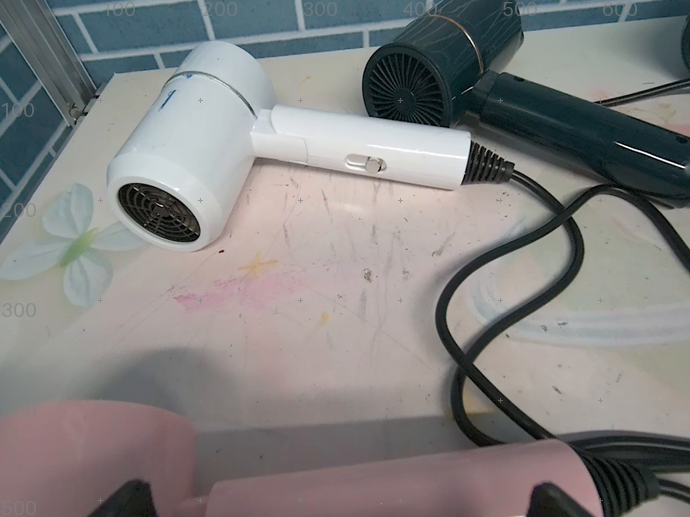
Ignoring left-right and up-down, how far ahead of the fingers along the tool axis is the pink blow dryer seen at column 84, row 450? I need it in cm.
1.9 cm
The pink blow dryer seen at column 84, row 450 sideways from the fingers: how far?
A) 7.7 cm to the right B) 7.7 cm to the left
B
